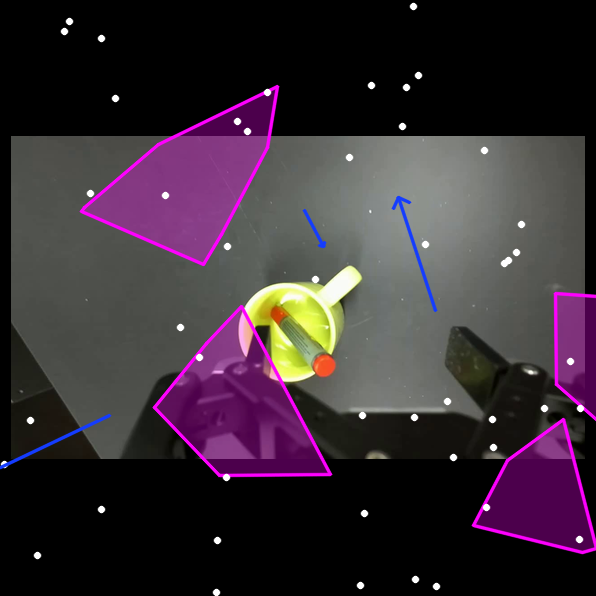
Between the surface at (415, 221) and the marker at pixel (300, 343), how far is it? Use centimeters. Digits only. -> 18.1
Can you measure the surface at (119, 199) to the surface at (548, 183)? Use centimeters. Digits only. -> 48.2
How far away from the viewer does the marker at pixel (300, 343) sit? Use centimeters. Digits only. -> 27.7
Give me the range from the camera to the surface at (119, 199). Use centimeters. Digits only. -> 42.5
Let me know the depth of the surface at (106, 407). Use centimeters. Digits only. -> 45.5
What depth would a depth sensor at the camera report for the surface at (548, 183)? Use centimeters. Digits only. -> 31.2
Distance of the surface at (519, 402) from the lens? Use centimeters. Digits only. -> 9.1
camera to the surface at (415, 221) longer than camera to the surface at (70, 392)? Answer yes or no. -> No.
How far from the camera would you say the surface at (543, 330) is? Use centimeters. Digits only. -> 32.3
